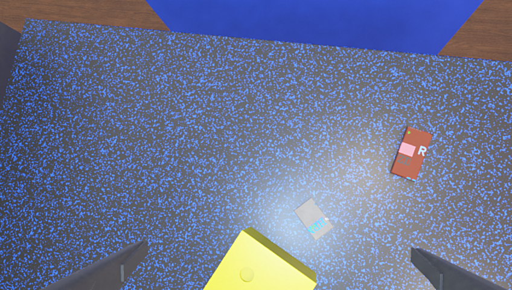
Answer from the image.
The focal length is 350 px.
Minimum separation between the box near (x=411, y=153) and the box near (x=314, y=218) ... 8.9 cm
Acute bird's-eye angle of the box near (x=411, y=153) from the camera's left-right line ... 67 deg
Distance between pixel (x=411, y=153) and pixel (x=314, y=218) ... 14.2 cm
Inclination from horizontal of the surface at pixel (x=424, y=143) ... 0 deg
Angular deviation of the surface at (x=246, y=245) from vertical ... 90 deg
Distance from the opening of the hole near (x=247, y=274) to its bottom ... 0.4 cm
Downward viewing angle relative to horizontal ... 77 deg
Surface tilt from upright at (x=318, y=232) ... 90 deg
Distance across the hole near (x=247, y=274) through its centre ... 1.5 cm
